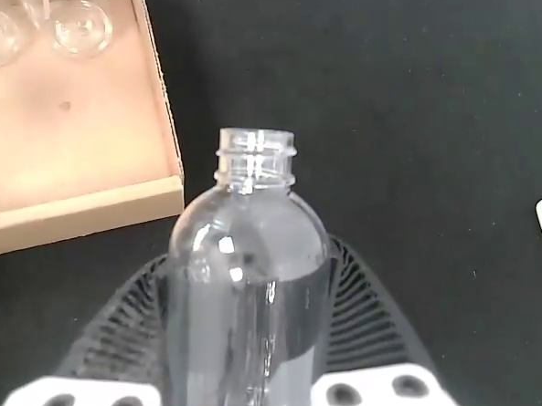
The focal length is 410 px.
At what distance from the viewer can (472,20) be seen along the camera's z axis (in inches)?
11.19

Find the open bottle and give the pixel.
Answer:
(245,210)

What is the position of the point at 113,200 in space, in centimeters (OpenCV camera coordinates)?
(-6.7, -0.1, 17.6)

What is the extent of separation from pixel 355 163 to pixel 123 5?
16.6 centimetres

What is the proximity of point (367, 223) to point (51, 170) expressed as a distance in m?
0.177

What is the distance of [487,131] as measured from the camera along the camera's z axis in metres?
0.269

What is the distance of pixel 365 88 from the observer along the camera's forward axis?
0.856 feet

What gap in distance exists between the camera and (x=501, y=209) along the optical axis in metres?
0.260

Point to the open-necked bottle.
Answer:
(247, 282)

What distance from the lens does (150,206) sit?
19.7 cm

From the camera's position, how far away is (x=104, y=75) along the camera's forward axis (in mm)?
231

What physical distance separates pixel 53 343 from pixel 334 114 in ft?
0.650

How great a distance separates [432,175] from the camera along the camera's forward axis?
257 mm

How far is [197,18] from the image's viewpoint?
0.253 m

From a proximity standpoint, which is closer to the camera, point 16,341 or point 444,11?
point 16,341

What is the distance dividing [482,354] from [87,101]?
26.5cm

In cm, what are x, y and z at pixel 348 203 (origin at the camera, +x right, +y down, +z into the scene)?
(4.6, 0.0, 24.5)
